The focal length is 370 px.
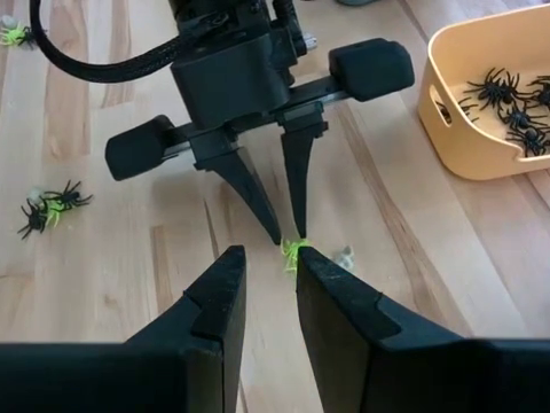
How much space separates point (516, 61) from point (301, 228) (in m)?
0.218

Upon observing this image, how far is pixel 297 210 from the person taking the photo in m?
0.245

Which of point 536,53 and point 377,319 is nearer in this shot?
point 377,319

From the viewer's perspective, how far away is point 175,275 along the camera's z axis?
25.2 centimetres

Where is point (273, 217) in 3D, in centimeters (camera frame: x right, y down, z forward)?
(-0.2, 0.7, 24.9)

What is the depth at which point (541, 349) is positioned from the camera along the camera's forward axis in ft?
0.127

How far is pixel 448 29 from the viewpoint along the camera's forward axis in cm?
26.2

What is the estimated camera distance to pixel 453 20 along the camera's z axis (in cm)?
35.2

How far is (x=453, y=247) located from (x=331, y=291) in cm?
20.7

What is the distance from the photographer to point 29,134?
311 millimetres

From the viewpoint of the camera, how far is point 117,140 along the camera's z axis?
0.725 ft

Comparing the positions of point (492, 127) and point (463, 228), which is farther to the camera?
point (492, 127)

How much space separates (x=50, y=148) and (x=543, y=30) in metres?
0.394

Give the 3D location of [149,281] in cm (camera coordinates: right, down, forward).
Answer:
(-8.7, 5.2, 25.1)

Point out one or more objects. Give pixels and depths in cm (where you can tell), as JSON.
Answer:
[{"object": "orange tray", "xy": [463, 142], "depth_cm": 24.6}, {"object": "yellow-green spider", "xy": [291, 251]}]

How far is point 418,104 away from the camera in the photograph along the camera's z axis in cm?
29.6

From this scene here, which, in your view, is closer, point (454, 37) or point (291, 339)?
point (291, 339)

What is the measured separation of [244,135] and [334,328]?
0.242 metres
